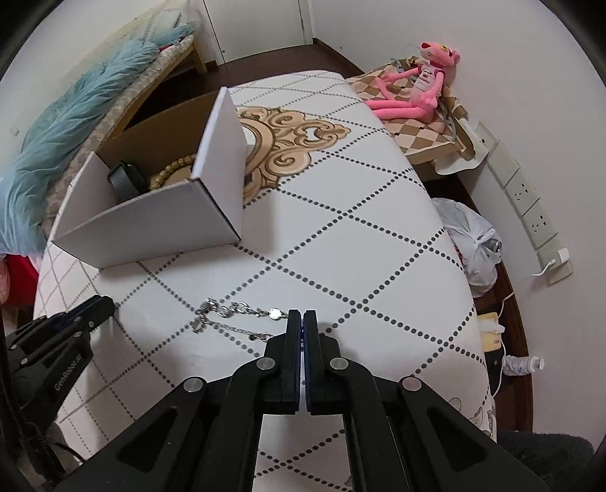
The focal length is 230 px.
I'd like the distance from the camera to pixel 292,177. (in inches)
Maybe 7.5 in.
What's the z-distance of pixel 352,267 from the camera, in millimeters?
151 mm, roughly.
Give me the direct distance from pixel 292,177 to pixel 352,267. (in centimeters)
About 9.4 cm apart.
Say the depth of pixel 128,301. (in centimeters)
Approximately 16.2 cm.
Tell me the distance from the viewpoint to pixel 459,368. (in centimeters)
About 11.1 cm from the camera.
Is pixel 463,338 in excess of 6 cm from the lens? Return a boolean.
true
